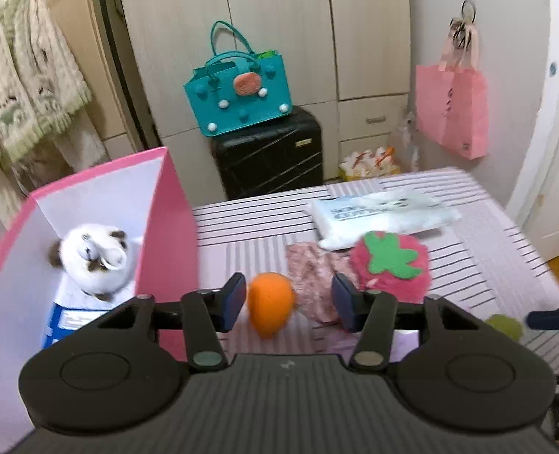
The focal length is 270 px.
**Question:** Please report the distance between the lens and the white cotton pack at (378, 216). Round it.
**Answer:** About 0.24 m.

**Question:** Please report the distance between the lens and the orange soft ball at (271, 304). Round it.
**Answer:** About 0.21 m.

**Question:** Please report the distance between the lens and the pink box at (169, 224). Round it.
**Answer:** About 0.22 m.

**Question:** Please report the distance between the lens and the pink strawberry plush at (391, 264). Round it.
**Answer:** About 0.17 m.

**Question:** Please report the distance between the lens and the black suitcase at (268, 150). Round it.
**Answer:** About 0.83 m.

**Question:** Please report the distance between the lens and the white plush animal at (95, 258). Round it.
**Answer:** About 0.22 m.

